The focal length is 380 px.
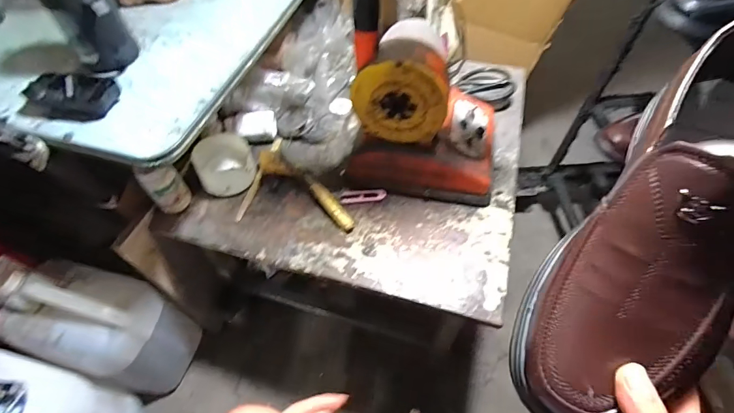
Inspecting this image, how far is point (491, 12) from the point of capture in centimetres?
88.0

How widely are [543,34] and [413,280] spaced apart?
0.633 metres

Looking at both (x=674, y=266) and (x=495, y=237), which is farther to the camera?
(x=495, y=237)

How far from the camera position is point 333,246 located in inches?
22.32

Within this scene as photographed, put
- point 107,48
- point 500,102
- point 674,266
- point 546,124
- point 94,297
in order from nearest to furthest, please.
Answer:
point 674,266
point 107,48
point 94,297
point 500,102
point 546,124

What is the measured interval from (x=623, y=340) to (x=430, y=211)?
1.261 ft

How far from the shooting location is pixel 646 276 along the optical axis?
0.728 ft

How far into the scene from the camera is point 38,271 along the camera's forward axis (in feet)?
2.107

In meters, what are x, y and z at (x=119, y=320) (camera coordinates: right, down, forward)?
(-0.399, 0.183, 0.608)

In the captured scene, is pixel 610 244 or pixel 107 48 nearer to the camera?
pixel 610 244

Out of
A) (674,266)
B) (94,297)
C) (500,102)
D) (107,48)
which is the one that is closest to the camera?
(674,266)

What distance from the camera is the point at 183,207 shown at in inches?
23.48

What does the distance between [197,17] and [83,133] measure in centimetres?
27.3

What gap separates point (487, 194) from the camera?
1.951 ft

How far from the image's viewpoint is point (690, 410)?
234 millimetres

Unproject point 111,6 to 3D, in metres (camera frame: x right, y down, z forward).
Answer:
(-0.311, -0.242, 0.448)

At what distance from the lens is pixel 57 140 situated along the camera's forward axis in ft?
1.457

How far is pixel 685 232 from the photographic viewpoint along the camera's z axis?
21.2 cm

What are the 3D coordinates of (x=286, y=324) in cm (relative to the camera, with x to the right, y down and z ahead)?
(-18.0, 26.3, 84.9)

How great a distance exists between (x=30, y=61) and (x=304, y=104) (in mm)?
412

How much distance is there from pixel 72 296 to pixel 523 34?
3.322ft

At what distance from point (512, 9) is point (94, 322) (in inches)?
39.57

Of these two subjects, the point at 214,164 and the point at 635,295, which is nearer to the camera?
the point at 635,295
